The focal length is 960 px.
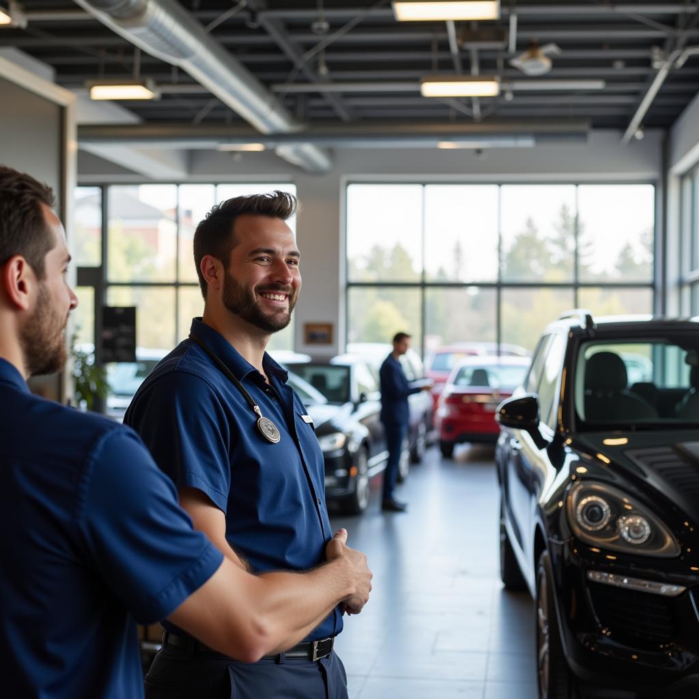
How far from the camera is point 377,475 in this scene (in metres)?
12.7

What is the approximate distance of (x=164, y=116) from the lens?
16172mm

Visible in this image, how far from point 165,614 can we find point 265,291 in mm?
1069

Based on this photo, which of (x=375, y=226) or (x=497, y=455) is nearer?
(x=497, y=455)

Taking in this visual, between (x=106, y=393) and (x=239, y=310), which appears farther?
(x=106, y=393)

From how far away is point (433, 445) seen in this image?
1611 cm

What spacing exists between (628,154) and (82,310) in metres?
10.6

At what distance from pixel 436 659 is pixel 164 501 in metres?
4.02

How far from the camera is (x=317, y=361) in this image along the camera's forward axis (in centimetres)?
1013

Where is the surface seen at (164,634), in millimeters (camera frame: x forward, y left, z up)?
(2092, 404, -623)

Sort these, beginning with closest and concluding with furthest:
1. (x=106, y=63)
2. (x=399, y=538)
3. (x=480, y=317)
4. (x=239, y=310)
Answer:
1. (x=239, y=310)
2. (x=399, y=538)
3. (x=106, y=63)
4. (x=480, y=317)

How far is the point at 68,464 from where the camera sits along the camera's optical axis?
47.0 inches

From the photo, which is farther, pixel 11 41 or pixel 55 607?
pixel 11 41

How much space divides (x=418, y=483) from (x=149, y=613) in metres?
10.4

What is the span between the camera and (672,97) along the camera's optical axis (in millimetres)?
14742

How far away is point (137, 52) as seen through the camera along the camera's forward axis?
11.3 metres

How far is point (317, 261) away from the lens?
1769cm

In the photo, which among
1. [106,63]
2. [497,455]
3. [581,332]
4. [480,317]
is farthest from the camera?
[480,317]

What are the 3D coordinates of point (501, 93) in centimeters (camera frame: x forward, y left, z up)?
(1390, -221, 371)

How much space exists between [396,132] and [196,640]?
39.6 feet

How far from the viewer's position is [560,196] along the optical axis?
58.7 feet

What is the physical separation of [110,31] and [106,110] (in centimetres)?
385

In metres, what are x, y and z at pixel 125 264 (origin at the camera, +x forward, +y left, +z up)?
(18.92, 4.42, 1.68)
